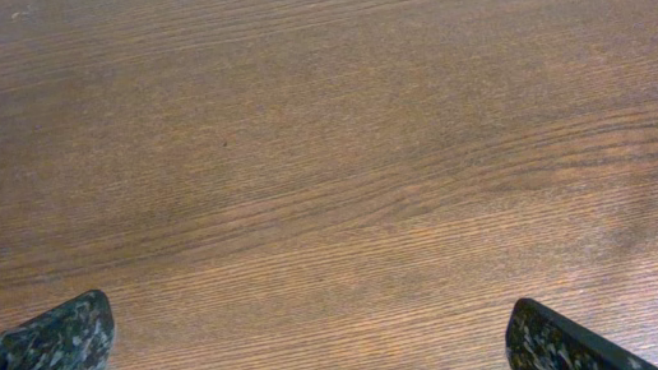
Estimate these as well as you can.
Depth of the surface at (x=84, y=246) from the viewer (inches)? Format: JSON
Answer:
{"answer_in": 10.7}
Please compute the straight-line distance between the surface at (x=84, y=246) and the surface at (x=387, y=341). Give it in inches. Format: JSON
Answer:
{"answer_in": 8.1}
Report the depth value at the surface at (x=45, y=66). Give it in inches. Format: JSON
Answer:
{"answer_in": 13.1}
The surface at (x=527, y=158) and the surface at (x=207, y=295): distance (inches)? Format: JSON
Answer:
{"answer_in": 8.9}
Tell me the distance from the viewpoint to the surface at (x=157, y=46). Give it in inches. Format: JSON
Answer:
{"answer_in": 13.1}
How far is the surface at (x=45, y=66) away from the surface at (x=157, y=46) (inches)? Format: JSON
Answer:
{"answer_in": 3.8}
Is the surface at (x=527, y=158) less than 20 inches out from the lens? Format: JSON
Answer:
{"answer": true}
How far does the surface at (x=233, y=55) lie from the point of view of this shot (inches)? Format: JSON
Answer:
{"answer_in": 12.8}
